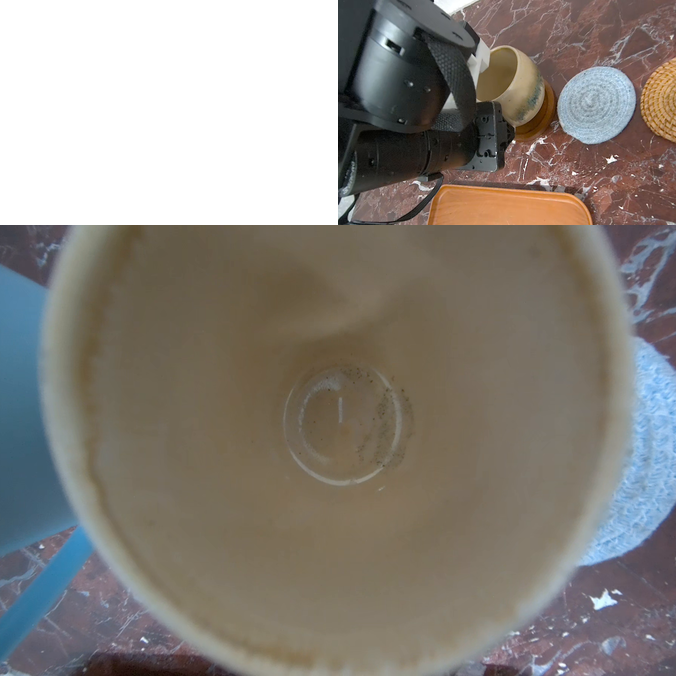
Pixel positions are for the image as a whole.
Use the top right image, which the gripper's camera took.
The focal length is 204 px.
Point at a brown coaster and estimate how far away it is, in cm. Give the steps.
Position in the image: (542, 119)
Opposite edges: (524, 141), (553, 91)
Size in the image = √((553 - 524)² + (141 - 91)²) = 58 px
Actual size ≈ 8.9 cm
Distance from the camera = focal length × actual size / size in the image = 204 × 8.9 / 58 = 31.3 cm
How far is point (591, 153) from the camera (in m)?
0.273
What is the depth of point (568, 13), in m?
0.364
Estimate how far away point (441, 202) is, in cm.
40.1
